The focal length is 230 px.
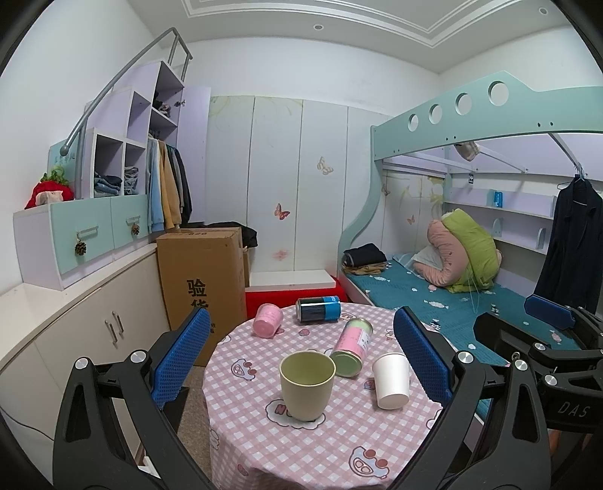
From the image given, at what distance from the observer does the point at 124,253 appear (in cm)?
88.3

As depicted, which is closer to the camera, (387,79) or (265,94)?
(265,94)

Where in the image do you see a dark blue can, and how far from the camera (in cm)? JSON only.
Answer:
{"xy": [318, 309], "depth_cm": 57.6}

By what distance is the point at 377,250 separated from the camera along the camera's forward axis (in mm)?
1802

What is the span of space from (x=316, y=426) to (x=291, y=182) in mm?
1708

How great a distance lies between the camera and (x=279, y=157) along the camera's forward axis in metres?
1.74

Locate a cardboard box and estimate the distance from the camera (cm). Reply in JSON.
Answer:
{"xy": [201, 275], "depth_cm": 110.3}

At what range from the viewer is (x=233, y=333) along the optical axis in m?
0.53

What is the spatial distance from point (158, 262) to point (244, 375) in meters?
0.94

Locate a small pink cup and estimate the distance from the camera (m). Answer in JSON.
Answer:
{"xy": [267, 320], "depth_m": 0.513}

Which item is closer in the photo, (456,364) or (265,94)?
(456,364)

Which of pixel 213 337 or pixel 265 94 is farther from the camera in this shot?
pixel 265 94

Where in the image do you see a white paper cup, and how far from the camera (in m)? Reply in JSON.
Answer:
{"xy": [392, 380], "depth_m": 0.307}

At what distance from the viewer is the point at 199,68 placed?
1.44m

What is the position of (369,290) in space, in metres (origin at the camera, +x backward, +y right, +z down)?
(-1.461, 0.446, 0.315)

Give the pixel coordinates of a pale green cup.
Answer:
[307, 384]

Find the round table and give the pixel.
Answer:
(301, 452)

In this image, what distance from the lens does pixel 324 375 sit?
0.31 meters

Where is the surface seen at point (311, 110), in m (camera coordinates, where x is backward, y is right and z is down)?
(-1.703, 0.074, -1.098)

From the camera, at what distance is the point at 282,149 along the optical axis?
1733 mm

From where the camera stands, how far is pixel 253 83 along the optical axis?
5.175 feet

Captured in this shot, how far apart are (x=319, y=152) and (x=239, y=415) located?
5.986 feet

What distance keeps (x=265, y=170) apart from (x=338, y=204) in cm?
65.6
